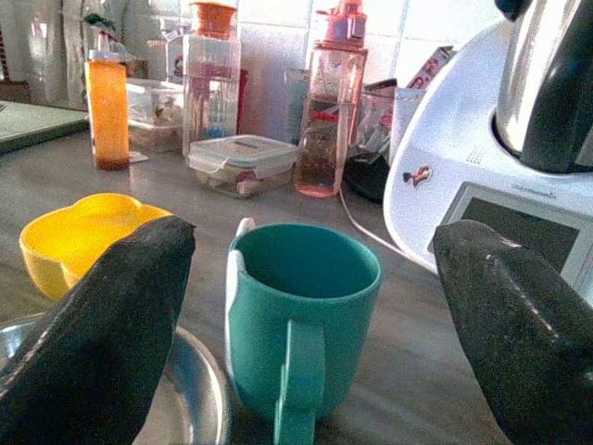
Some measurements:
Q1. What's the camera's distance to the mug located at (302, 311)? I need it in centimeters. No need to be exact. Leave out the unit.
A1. 16

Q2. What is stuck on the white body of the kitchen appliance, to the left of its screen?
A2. A small reddish-brown figure or sticker

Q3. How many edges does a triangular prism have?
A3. A triangular prism has nine edges.

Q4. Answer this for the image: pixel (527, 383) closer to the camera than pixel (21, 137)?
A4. yes

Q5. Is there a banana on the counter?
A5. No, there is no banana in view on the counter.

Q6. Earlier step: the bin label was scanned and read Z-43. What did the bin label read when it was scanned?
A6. Z-43

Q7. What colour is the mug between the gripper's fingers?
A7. Teal green

